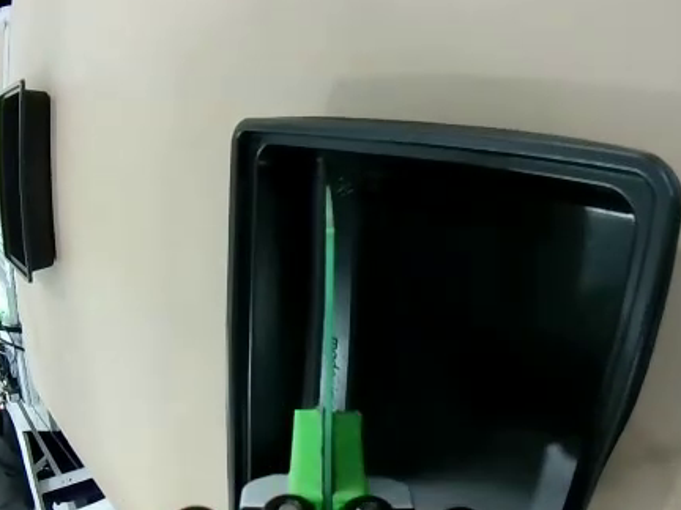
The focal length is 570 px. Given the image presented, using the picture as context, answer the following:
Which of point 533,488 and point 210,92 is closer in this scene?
point 533,488

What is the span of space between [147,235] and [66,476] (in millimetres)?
1897

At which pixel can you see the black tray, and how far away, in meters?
(659,238), 0.092 meters

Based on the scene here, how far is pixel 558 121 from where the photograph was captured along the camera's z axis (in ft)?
0.435

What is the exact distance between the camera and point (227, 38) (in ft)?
0.770

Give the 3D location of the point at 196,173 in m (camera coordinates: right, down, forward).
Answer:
(-0.070, -0.040, 0.268)

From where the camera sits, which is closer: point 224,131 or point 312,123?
point 312,123

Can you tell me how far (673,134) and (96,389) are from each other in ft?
1.522

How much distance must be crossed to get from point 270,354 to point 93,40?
29.3 cm

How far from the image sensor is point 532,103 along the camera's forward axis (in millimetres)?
138

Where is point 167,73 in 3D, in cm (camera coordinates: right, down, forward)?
(-9.0, -9.8, 27.9)

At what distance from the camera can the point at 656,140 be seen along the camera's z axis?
0.114 meters

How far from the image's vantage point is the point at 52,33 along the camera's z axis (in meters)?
0.442

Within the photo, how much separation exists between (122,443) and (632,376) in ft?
1.369

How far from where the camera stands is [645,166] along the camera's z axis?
92 millimetres

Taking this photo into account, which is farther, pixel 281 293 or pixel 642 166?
pixel 281 293

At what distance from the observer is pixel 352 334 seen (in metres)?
0.196

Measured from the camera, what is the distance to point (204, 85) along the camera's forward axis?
9.99 inches
